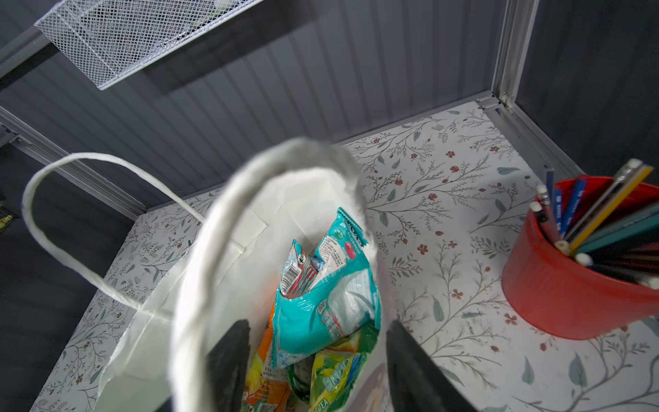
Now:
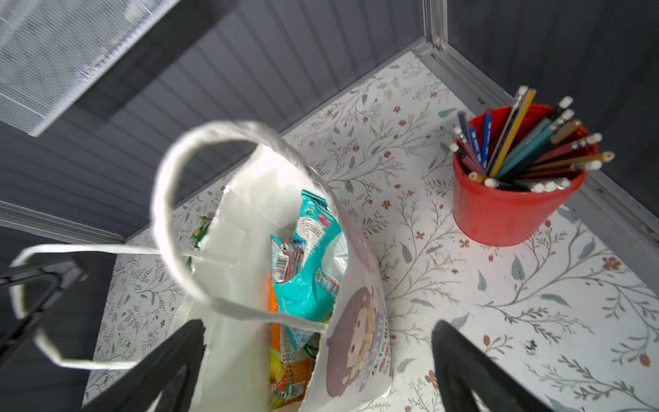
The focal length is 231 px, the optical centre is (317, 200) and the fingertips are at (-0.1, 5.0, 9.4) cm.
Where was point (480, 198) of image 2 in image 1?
[556, 273]
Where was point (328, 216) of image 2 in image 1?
[356, 247]
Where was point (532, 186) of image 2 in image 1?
[643, 277]
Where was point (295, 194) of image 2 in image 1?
[332, 211]
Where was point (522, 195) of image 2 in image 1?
[621, 285]
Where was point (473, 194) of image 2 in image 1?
[548, 266]
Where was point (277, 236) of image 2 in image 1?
[299, 243]
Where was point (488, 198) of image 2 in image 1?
[568, 275]
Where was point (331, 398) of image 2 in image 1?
out of view
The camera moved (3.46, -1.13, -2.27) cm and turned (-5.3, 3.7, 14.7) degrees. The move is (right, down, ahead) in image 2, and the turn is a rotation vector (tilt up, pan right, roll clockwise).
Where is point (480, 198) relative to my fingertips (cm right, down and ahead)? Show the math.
Match in image 1: (556, 273)
Lens distortion: small
Corrected for the turn = (556, 273) rotated by (5.3, -3.7, -14.7) degrees = (532, 191)
Parallax in x = 532 - 480 = 52 px
Pixels from centre = 532 - 317 = 215 px
Depth = (focal length * move right - pixels from centre * move ahead) / parallax = (231 * 3.46 - 215 * (-2.27)) / 52 = (799.26 - (-488.05)) / 52 = 1287.31 / 52 = 24.8 cm
Right of the camera = (x - centre x) * depth / focal length = (480 - 317) * 24.8 / 231 = 17.5 cm
Down from the camera = (y - centre y) * depth / focal length = (198 - 200) * 24.8 / 231 = -0.2 cm
From the fingertips = (right, down, depth) - fingertips = (17.5, -0.2, 24.8) - (-0.1, 5.0, 9.4) = (17.6, -5.2, 15.4) cm
Would closing now pinch that exact spot? no
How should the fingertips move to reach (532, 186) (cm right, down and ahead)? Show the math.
Match in image 1: (643, 277)
Lens distortion: small
Corrected for the turn = (643, 277) rotated by (5.3, -3.7, -14.7) degrees = (605, 174)
Parallax in x = 605 - 532 = 73 px
Pixels from centre = 605 - 317 = 288 px
Depth = (focal length * move right - pixels from centre * move ahead) / parallax = (231 * 3.46 - 288 * (-2.27)) / 73 = (799.26 - (-653.76)) / 73 = 1453.02 / 73 = 19.9 cm
Right of the camera = (x - centre x) * depth / focal length = (532 - 317) * 19.9 / 231 = 18.5 cm
Down from the camera = (y - centre y) * depth / focal length = (186 - 200) * 19.9 / 231 = -1.2 cm
From the fingertips = (right, down, depth) - fingertips = (18.5, -1.2, 19.9) - (-0.1, 5.0, 9.4) = (18.6, -6.2, 10.5) cm
Would closing now pinch that exact spot? no
